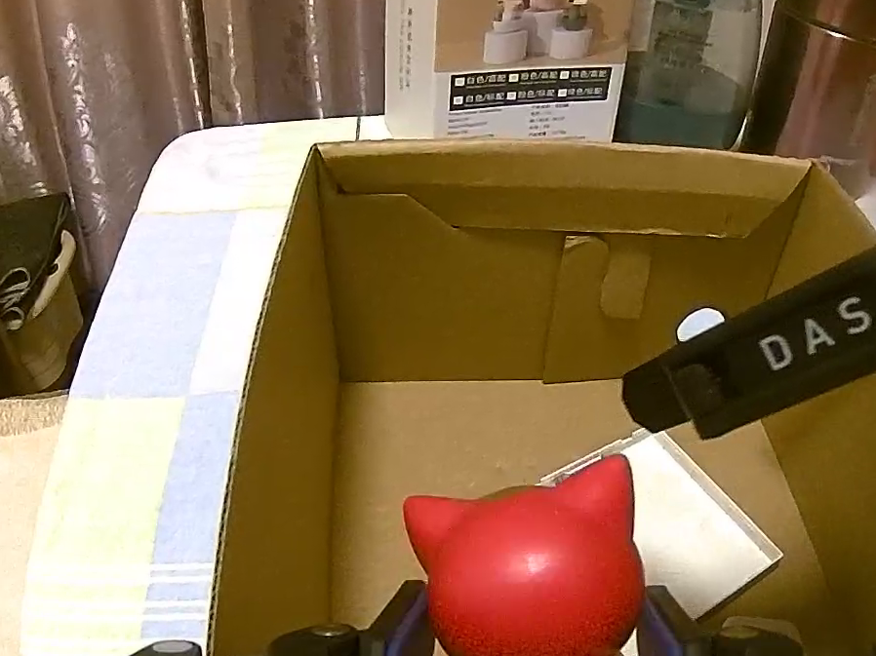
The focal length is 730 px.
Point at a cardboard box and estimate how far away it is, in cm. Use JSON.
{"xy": [506, 4], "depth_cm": 37.3}
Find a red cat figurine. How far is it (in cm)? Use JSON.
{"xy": [534, 576], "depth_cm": 12.9}
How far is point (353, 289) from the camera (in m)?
0.30
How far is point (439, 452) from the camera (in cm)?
32.1
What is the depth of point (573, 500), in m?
0.14
